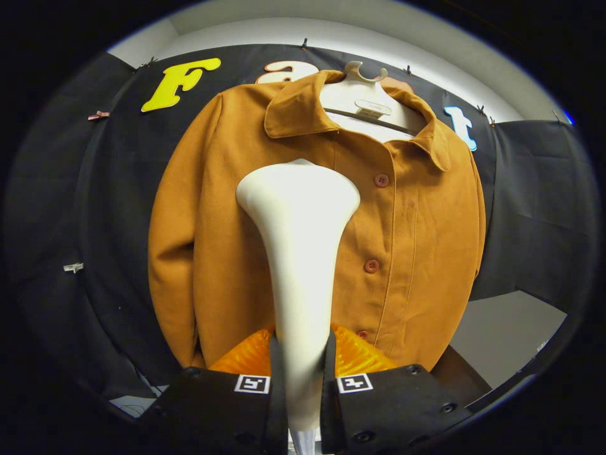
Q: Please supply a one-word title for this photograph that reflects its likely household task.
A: Steaming
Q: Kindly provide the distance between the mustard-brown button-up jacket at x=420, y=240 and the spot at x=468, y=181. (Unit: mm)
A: 137
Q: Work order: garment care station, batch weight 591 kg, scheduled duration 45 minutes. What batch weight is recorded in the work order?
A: The recorded batch weight is 591 kg.
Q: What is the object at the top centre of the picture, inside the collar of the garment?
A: It is a white clothes hanger.
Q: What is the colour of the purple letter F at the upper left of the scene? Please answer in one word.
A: Yellow
